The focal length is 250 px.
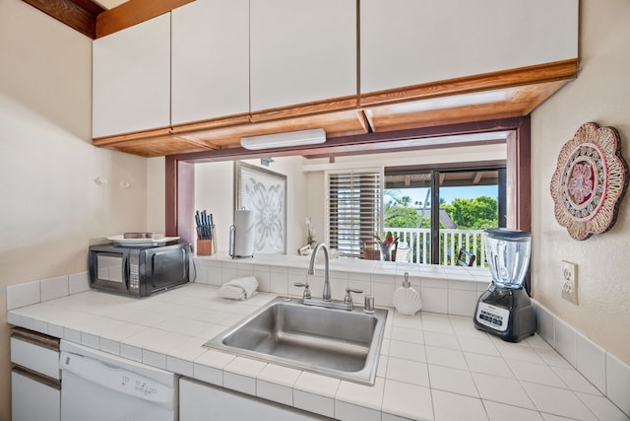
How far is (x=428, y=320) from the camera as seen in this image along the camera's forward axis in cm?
111

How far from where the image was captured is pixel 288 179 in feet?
11.5

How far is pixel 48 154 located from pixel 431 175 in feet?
13.0

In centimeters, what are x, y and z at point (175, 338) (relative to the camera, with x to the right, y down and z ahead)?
(-52, 47, 94)

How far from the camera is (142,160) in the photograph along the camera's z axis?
1.80 meters

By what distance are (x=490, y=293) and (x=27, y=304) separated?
212 centimetres

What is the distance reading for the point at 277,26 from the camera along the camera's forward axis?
109cm

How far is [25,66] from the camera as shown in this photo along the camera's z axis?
1.22 meters

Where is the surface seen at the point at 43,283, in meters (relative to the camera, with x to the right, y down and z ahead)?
(-1.39, 0.37, 1.30)

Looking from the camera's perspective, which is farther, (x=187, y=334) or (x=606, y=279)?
(x=187, y=334)

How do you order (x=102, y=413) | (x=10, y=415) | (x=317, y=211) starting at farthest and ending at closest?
1. (x=317, y=211)
2. (x=10, y=415)
3. (x=102, y=413)

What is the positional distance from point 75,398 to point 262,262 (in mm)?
932

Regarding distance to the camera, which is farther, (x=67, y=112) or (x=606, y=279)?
(x=67, y=112)

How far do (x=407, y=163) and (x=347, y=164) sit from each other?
3.04ft

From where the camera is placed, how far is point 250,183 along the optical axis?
2447mm

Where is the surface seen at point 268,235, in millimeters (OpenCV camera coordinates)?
(-527, 277, 2854)

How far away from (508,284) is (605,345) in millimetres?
338

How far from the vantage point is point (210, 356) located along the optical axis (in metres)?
0.83

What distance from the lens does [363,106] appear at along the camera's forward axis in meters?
0.98

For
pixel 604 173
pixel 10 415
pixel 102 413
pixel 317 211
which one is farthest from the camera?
pixel 317 211

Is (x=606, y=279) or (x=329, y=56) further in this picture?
(x=329, y=56)

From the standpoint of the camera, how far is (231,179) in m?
2.15

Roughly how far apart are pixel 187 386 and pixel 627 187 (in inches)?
52.3
